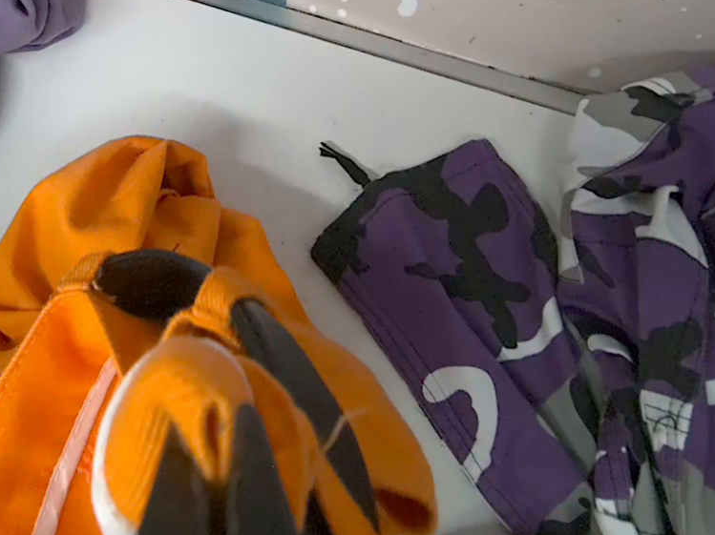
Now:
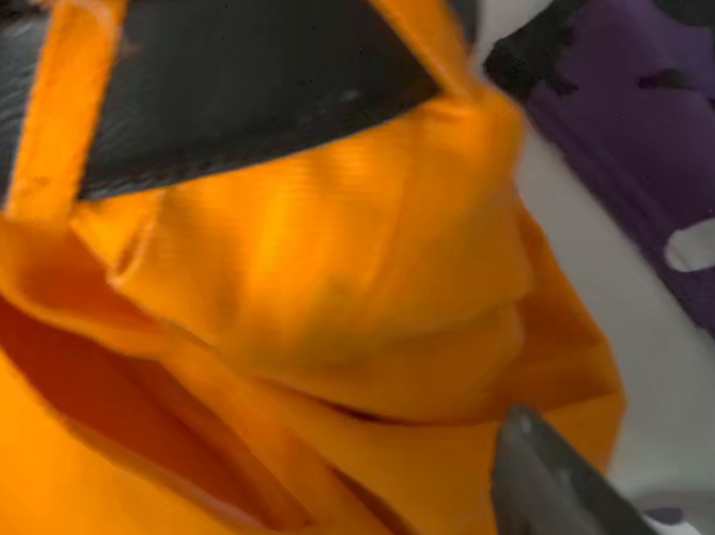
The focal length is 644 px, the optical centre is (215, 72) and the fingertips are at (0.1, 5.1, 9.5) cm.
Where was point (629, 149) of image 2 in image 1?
[400, 316]
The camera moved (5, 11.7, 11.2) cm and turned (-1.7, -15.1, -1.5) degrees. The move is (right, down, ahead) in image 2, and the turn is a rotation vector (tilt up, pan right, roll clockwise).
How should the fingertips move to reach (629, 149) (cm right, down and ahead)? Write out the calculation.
Same point in image 1: (400, 316)
Lens distortion: small, but non-square pixels can throw off triangulation
Depth ≈ 28.7 cm
Right of the camera ≈ 18.5 cm
Down from the camera ≈ 3.2 cm
From the fingertips = (right, down, depth) - fingertips = (18.5, 3.2, 28.7) - (0.1, 5.1, 9.5) = (18.4, -1.9, 19.2) cm
Between the fingers? no
